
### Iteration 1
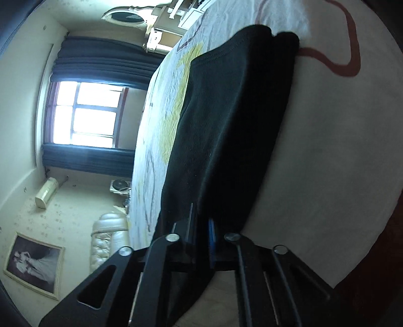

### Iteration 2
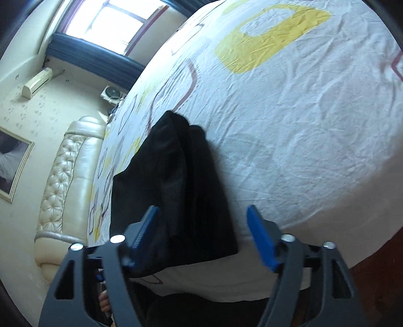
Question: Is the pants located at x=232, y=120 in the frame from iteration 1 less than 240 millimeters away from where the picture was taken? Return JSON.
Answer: {"result": true}

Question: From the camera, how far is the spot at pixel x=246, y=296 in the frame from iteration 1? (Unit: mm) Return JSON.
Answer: {"result_mm": 41}

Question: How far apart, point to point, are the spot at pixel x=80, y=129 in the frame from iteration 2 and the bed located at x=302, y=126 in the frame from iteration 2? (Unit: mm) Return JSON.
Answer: {"result_mm": 2129}

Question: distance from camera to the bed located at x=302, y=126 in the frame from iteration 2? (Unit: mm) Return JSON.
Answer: {"result_mm": 112}

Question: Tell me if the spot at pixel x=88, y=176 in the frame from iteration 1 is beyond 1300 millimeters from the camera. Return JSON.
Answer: {"result": true}

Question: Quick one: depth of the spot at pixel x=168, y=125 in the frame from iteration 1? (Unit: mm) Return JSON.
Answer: {"result_mm": 333}

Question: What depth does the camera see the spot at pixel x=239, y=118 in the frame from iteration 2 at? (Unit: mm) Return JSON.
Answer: {"result_mm": 173}

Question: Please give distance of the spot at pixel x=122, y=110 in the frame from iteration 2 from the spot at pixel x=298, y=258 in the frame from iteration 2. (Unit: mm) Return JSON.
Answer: {"result_mm": 1506}

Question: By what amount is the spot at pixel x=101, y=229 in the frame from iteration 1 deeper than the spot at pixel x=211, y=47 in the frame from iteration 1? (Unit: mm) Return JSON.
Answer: {"result_mm": 1442}

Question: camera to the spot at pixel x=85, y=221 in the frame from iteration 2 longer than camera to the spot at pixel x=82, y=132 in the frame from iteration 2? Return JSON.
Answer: {"result": false}

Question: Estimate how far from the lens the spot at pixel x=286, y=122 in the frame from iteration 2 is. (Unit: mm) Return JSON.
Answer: {"result_mm": 125}

